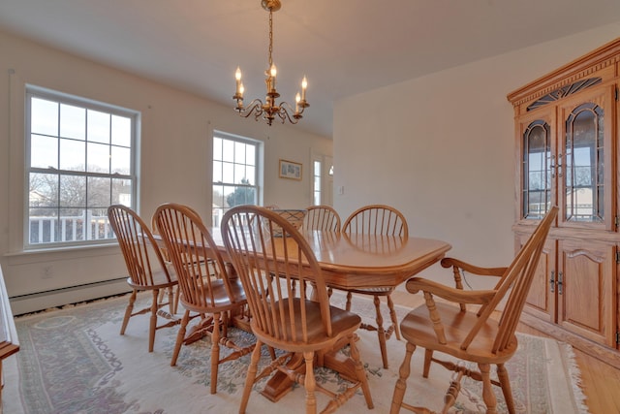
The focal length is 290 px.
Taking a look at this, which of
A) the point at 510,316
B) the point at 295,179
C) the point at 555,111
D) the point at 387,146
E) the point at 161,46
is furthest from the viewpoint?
the point at 295,179

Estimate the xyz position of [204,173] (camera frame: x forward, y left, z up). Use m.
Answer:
(3.73, 1.35, 0.44)

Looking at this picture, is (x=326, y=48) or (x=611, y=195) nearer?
(x=611, y=195)

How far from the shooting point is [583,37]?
2266mm

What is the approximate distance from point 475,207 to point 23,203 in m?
4.05

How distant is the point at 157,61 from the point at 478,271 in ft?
10.4

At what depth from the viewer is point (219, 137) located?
158 inches

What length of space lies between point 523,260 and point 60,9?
3128 mm

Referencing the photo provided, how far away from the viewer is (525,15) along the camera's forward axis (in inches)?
82.2

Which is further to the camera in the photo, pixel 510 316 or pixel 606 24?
pixel 606 24

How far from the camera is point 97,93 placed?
2.84 metres

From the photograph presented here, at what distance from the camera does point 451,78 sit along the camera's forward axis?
9.57ft

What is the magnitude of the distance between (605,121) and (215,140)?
382cm

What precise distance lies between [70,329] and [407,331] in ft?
7.92

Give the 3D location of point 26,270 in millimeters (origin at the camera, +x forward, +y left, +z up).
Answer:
(2461, 2401, -542)

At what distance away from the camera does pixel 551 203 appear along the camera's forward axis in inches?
83.7

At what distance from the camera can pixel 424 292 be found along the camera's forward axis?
1.09m

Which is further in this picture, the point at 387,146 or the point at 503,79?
the point at 387,146

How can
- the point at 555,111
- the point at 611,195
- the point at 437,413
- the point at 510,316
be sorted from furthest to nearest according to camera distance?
the point at 555,111, the point at 611,195, the point at 437,413, the point at 510,316

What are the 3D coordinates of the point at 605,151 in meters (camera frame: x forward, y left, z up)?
(1.79, -1.82, 0.34)

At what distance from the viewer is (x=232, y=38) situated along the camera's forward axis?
93.9 inches

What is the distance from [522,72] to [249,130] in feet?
10.7

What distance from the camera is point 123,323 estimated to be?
6.70 ft
